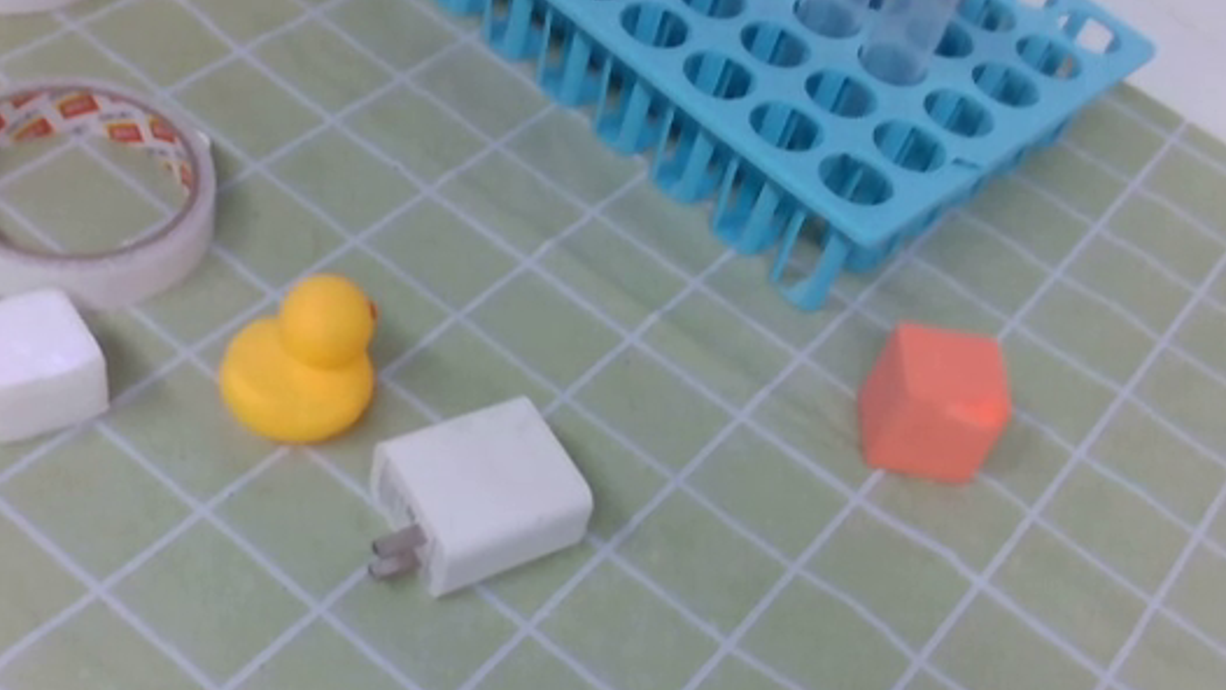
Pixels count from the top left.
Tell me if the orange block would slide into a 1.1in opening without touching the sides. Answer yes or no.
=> no
